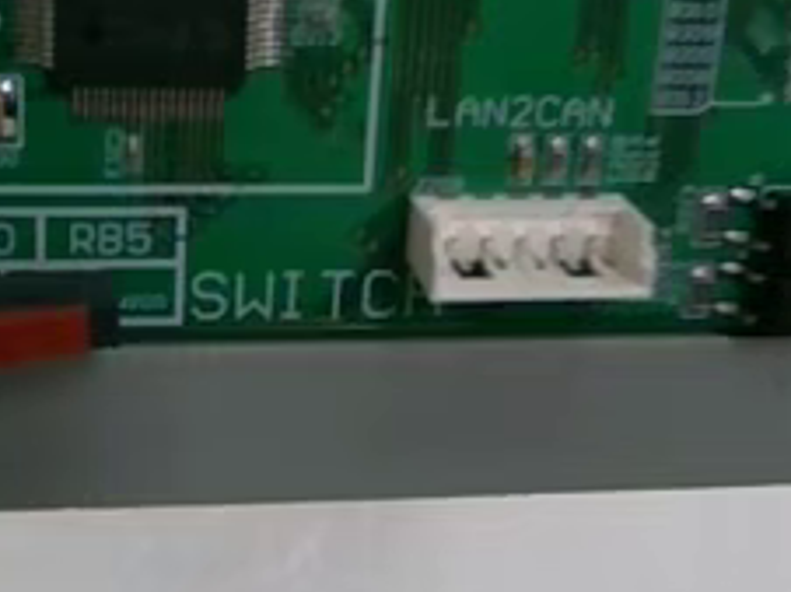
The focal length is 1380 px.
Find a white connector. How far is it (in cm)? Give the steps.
Location: (537, 250)
Edge pixels: (407, 250), (656, 250)
Span in the image = 656 - 407 = 249 px
Actual span ~ 1.4 cm
Distance from the camera = focal length * actual span / span in the image = 1380 * 1.4 / 249 = 7.8 cm
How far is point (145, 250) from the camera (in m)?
0.075
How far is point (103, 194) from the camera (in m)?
0.074
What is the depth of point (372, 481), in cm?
8.1
